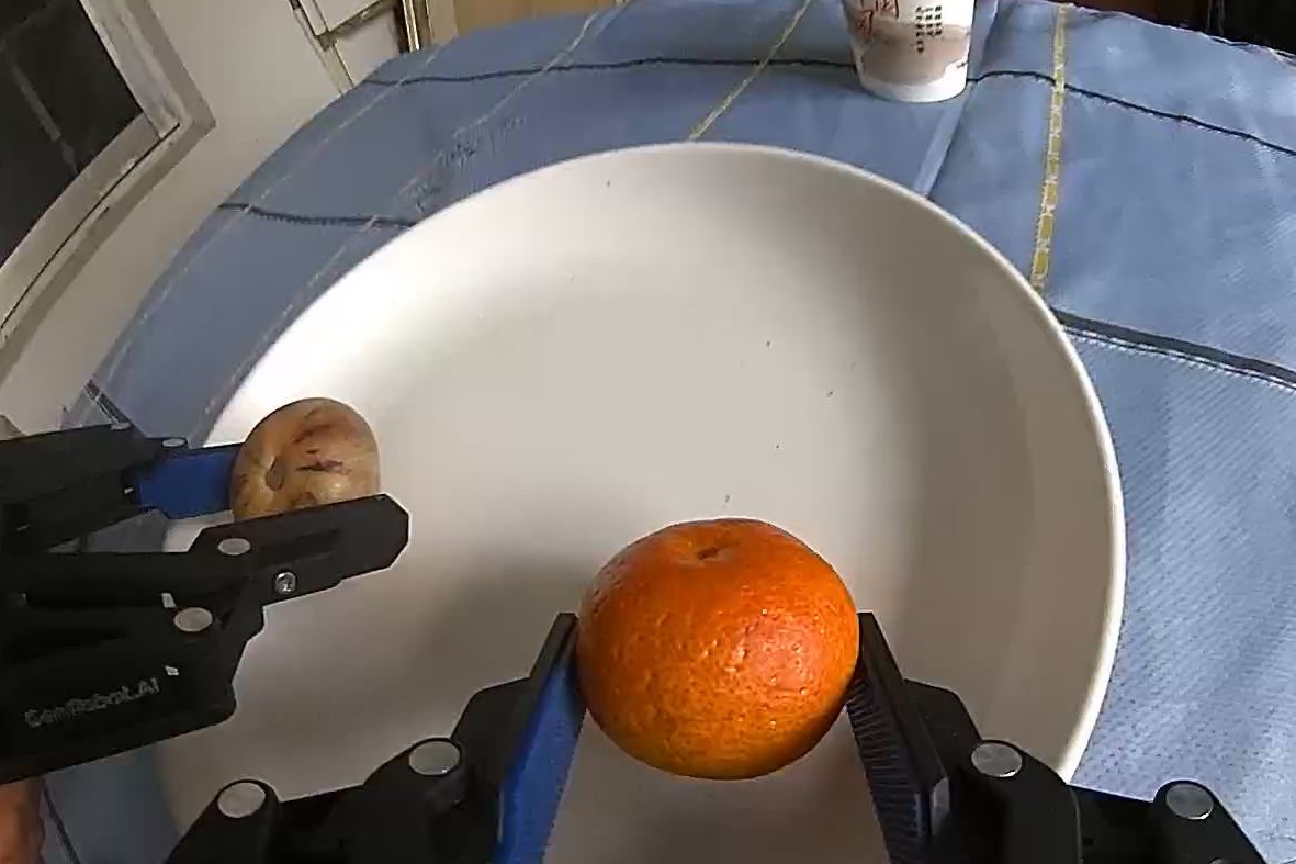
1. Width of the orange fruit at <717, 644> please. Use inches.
1.8 in.
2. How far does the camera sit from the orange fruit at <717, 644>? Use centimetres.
9.6 cm.
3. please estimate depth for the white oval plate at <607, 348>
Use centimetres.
20.3 cm.
